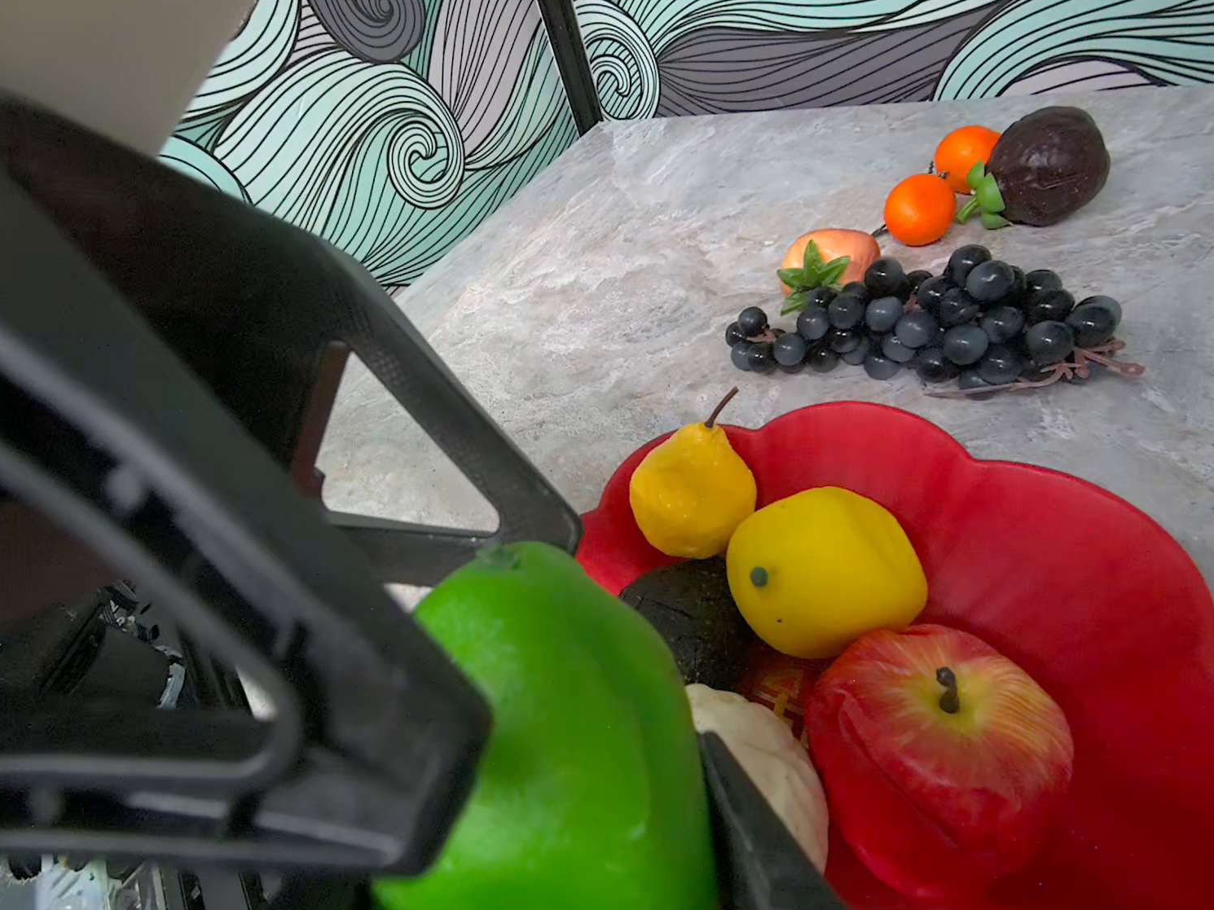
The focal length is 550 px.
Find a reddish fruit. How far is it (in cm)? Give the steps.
Position in the image: (937, 731)
Edge pixels: (849, 843), (1022, 670)
Apparent size = sqrt((1022 - 849)^2 + (843 - 670)^2) = 245 px
Physical size: about 7.2 cm
Depth = focal length * physical size / apparent size = 550 * 7.2 / 245 = 16.2 cm
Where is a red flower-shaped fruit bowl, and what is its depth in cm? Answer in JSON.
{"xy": [1176, 854], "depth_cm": 15.3}
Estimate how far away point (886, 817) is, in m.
0.16
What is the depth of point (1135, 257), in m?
0.31
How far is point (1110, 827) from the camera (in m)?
0.17
